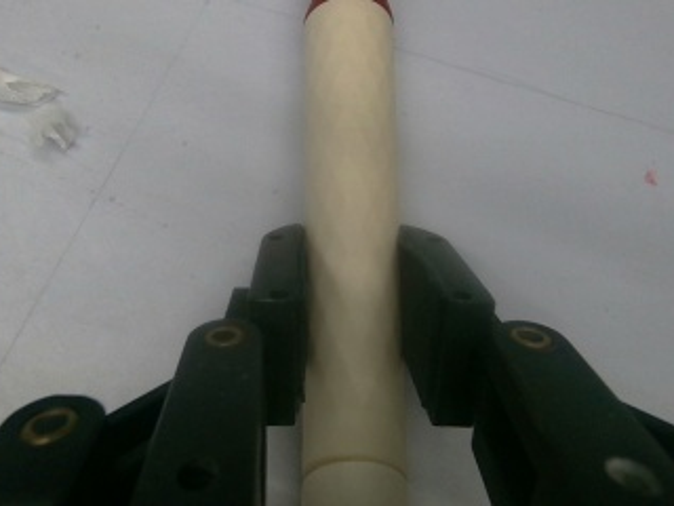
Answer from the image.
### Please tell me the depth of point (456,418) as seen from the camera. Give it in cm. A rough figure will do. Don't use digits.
eight centimetres

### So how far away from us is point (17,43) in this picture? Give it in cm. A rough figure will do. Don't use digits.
thirteen centimetres

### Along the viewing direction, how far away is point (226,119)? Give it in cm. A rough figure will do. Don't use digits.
twelve centimetres

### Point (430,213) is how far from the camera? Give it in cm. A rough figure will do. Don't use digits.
twelve centimetres

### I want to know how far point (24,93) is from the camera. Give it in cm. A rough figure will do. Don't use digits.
twelve centimetres

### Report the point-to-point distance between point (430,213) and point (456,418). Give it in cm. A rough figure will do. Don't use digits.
six centimetres

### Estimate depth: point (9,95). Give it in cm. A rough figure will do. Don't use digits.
twelve centimetres

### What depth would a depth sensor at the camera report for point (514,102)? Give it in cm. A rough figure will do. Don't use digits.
thirteen centimetres

